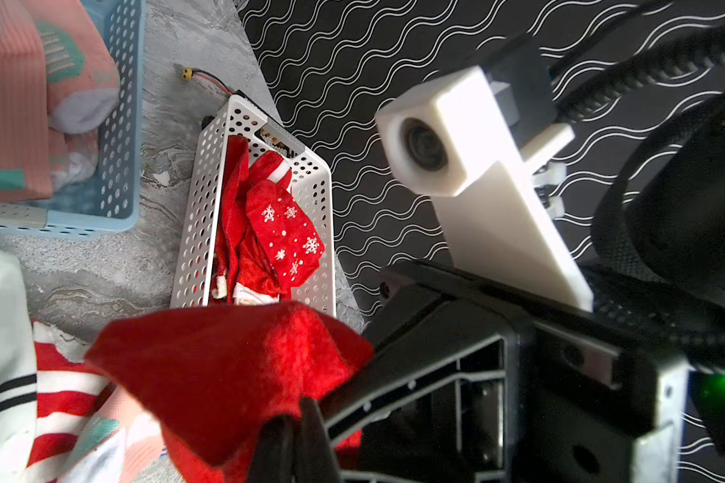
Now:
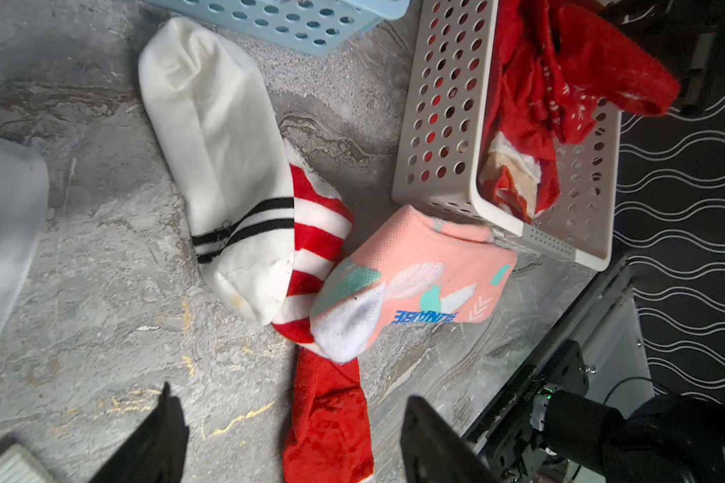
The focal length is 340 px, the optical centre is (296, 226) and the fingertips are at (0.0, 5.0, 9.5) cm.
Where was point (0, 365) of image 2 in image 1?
out of view
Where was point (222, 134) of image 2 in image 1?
out of view
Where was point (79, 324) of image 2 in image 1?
out of view
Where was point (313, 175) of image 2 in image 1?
[71, 343]
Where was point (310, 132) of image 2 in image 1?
[81, 300]
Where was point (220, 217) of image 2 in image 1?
out of view
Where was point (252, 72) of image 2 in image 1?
[8, 270]
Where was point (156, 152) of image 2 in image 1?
out of view
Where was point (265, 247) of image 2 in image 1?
[1, 425]
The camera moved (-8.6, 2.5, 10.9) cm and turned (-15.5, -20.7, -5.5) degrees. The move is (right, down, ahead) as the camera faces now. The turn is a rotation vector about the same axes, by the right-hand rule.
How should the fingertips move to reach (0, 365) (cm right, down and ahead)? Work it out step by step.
Same point in image 1: out of view, so can't triangulate
Depth ≈ 17.1 cm
Right of the camera ≈ -14.9 cm
Down from the camera ≈ 6.6 cm
Offset = (right, down, depth) − fingertips = (-14.9, 6.6, 17.1) − (0.0, 5.0, 9.5) = (-14.9, 1.6, 7.6) cm
Is that point where the fingertips would close? no
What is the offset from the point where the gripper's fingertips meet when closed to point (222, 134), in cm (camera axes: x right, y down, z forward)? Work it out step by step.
Same point in image 1: out of view, so can't triangulate
Depth ≈ 20.4 cm
Right of the camera ≈ -4.4 cm
Down from the camera ≈ -5.2 cm
Offset = (right, down, depth) − fingertips = (-4.4, -5.2, 20.4) − (0.0, 5.0, 9.5) = (-4.4, -10.2, 10.9) cm
Is that point where the fingertips would close? no
